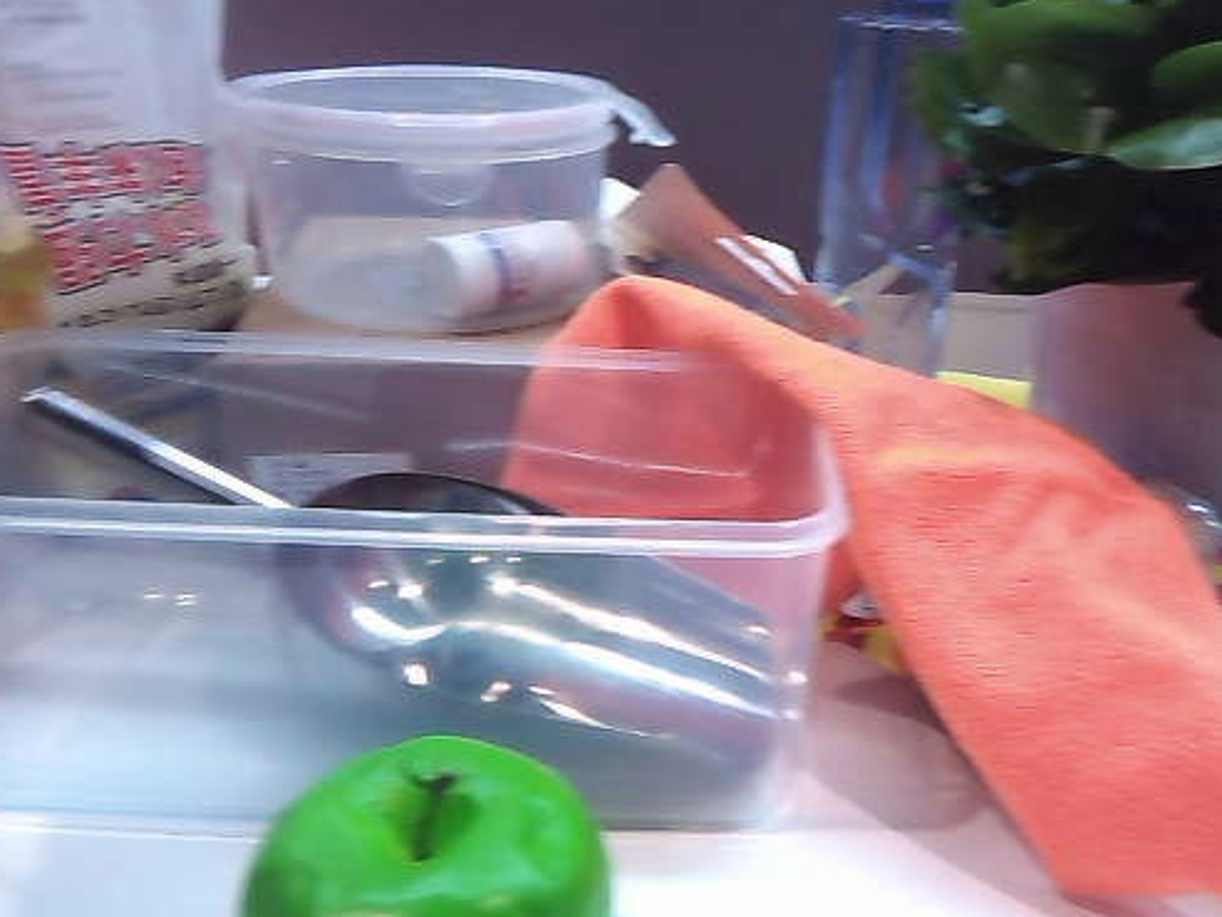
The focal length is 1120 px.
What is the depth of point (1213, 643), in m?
0.300
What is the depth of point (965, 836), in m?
0.337
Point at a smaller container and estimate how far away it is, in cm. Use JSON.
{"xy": [373, 162], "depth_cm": 41.8}
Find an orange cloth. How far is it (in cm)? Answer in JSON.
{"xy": [1044, 593], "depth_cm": 31.7}
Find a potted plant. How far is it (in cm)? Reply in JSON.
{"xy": [1193, 167], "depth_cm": 31.5}
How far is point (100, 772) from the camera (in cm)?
32.8
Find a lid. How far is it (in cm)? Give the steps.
Position in the image: (318, 112)
Endpoints: (229, 111), (650, 111)
Size in the image = 650 − 229 = 421 px
Physical size ≈ 16.6 cm
Depth = focal length × physical size ÷ size in the image = 1120 × 16.6 ÷ 421 = 44.2 cm
